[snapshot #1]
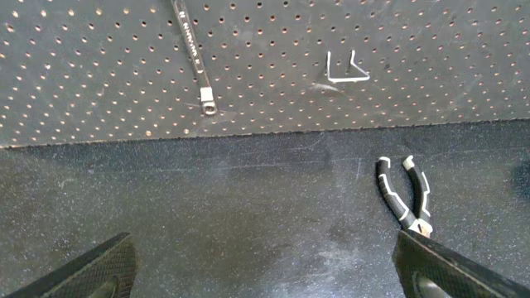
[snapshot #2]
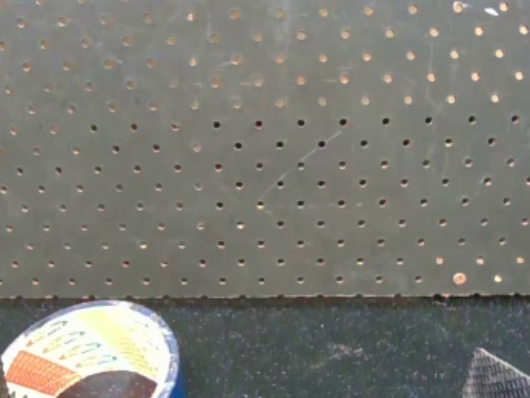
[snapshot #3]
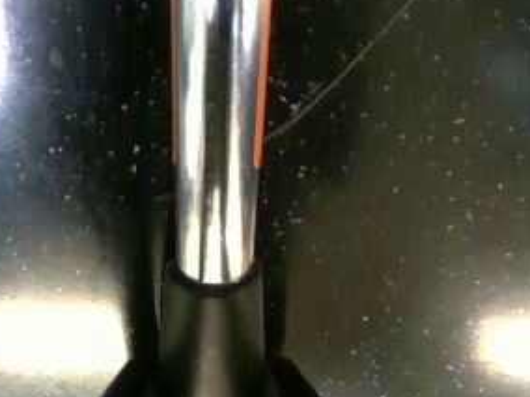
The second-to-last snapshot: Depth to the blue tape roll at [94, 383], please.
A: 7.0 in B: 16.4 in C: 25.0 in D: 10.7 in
D
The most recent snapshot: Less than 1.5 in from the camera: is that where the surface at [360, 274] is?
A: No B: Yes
A
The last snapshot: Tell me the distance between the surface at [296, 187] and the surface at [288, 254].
0.4 in.
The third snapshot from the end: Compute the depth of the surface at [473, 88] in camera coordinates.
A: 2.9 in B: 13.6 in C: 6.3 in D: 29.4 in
B
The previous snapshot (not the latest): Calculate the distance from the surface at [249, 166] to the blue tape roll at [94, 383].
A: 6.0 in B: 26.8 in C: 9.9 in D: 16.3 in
A
